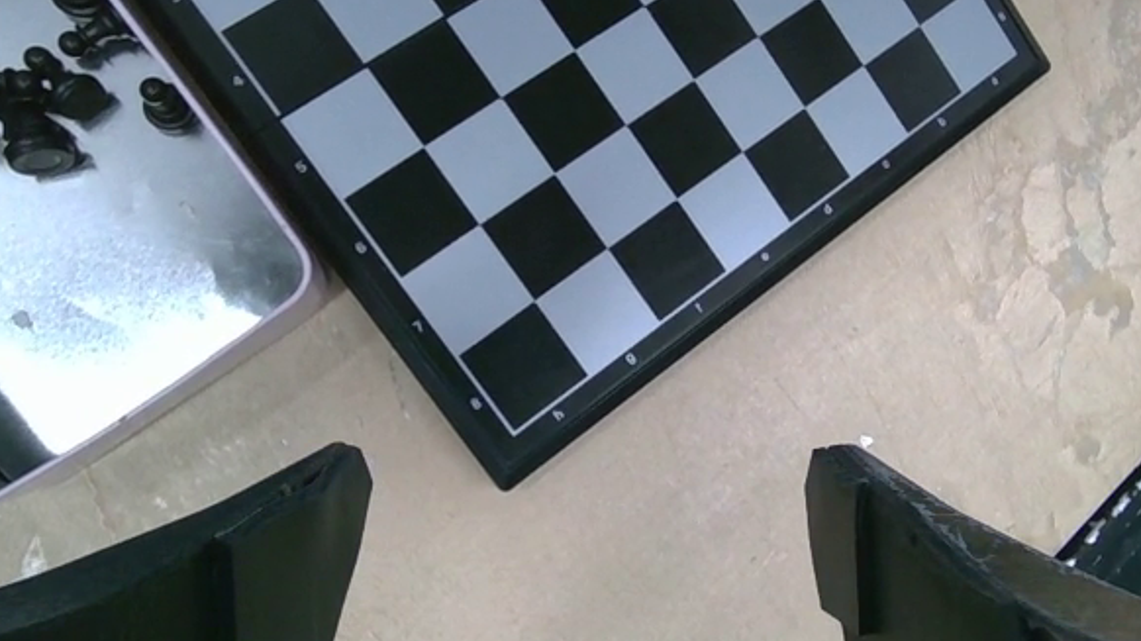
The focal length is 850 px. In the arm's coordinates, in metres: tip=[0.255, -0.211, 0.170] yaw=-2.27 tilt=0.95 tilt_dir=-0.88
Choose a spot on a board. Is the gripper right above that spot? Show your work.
Board: pixel (579, 67)
Where the gripper would land: (515, 437)
Offset right in the picture ≈ 0.019 m
Offset up in the picture ≈ 0.128 m
Picture right, in the arm's axes = (cos(yaw), sin(yaw)) = (cos(-2.27), sin(-2.27)) = (-0.644, -0.765)
Picture up, in the arm's axes = (-sin(yaw), cos(yaw)) = (0.765, -0.644)
Move = offset right × picture right + offset up × picture up = 0.019 × (-0.644, -0.765) + 0.128 × (0.765, -0.644) = (0.086, -0.097) m
Target = tip + move = (0.255, -0.211) + (0.086, -0.097) = (0.341, -0.308) m
Distance to move = √(0.086² + (-0.097)²) = 0.130 m
Lined up (within 0.02 m)? 0.130 ≥ 0.02, so no
